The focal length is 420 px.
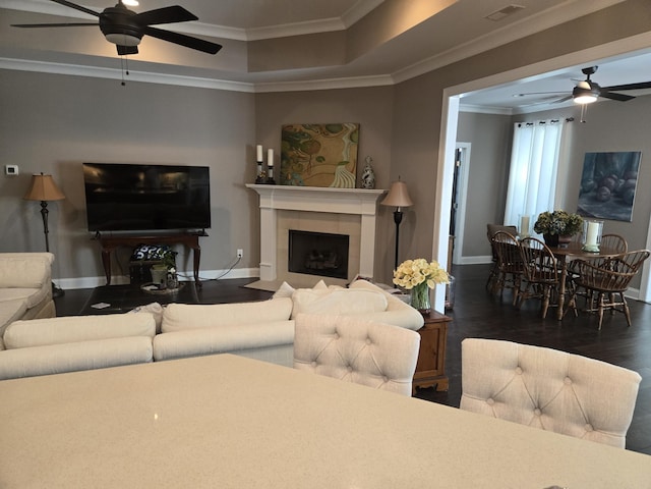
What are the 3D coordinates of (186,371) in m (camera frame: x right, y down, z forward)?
(-0.47, 0.43, 1.43)

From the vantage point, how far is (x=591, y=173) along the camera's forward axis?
6430mm

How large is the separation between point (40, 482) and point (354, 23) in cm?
474

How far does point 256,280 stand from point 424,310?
378cm

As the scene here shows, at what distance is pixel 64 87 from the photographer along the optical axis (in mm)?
5273

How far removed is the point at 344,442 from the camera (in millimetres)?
1055

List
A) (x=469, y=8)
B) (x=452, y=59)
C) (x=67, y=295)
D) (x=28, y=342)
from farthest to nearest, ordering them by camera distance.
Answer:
(x=67, y=295), (x=452, y=59), (x=469, y=8), (x=28, y=342)

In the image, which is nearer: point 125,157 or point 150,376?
point 150,376

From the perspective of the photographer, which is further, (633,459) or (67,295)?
(67,295)

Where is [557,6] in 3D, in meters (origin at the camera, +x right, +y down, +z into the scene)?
(1.64, -1.68, 2.97)

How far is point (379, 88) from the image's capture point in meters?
5.45

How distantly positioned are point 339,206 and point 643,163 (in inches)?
166

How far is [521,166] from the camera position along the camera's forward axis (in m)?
7.52

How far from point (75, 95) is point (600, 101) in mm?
7285

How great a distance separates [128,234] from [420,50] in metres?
4.35

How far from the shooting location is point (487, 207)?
7887 mm

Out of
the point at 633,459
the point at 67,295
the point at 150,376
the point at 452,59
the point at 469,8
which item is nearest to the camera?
the point at 633,459

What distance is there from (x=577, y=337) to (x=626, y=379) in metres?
3.61

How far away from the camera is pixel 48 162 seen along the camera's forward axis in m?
5.37

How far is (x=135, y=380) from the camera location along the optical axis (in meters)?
1.35

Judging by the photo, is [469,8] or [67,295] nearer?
[469,8]

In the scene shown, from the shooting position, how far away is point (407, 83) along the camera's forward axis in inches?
200

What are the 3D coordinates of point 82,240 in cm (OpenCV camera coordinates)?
(-324, -5, 562)
